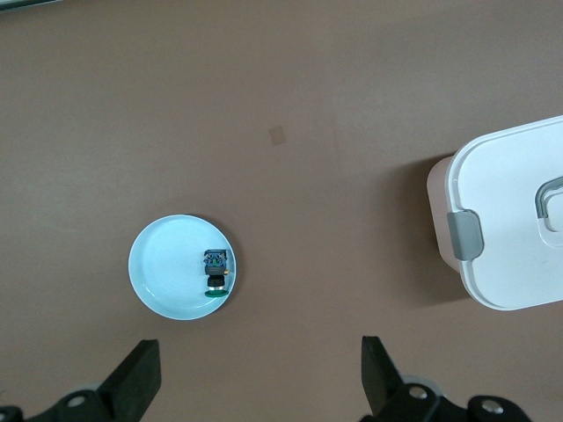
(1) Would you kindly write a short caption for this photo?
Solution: Tabletop viewed from above a robot gripper
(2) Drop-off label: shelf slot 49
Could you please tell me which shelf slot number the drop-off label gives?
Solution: The drop-off label gives shelf slot 49.
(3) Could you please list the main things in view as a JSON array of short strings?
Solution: ["light blue round plate", "small blue, black and green object", "white lidded container with grey handle", "two black gripper parts", "brown surface"]
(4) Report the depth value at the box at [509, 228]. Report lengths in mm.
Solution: Around 429 millimeters.
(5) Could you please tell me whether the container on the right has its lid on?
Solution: Yes, its lid is on.
